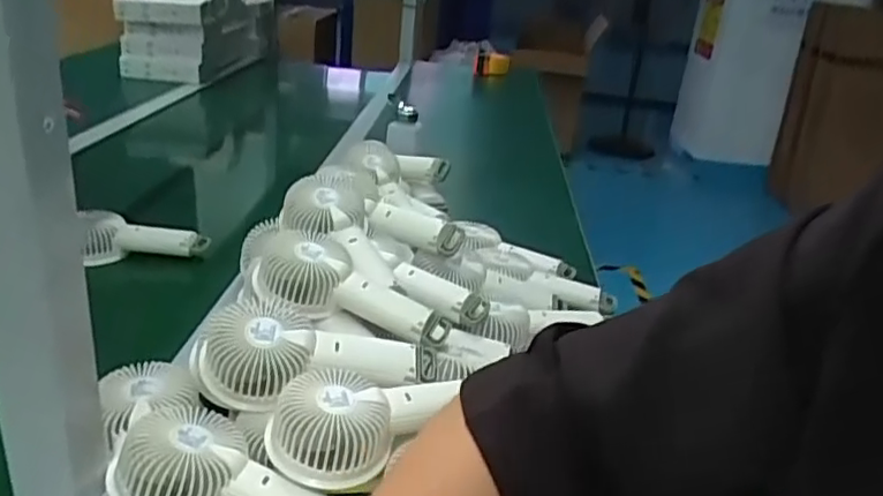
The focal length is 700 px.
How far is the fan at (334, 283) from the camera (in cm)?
64.1
